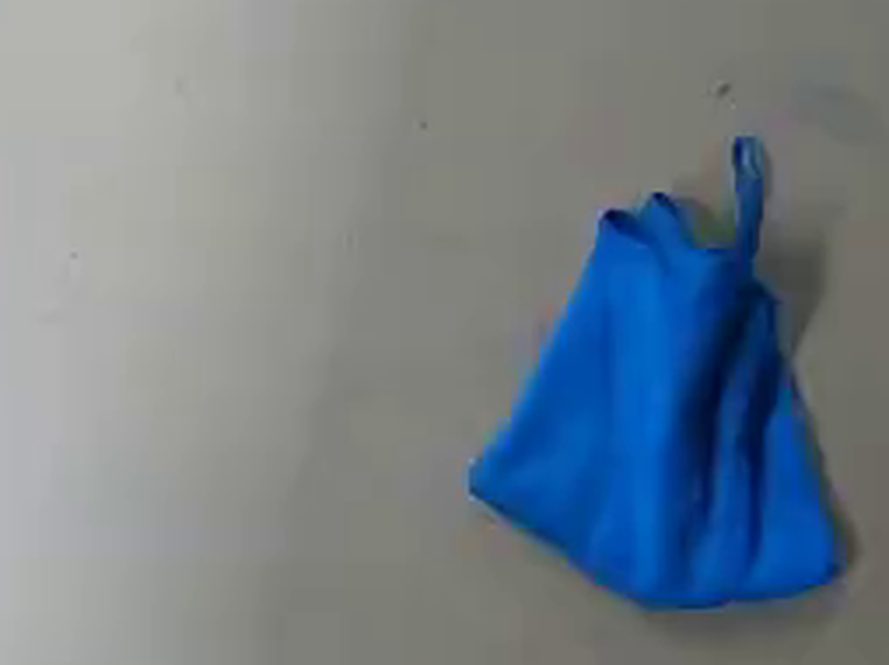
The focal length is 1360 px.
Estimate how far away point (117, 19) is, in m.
0.553
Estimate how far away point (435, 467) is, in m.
0.572
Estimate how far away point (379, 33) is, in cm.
55.0
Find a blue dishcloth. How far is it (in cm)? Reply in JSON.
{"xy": [652, 456], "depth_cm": 55.5}
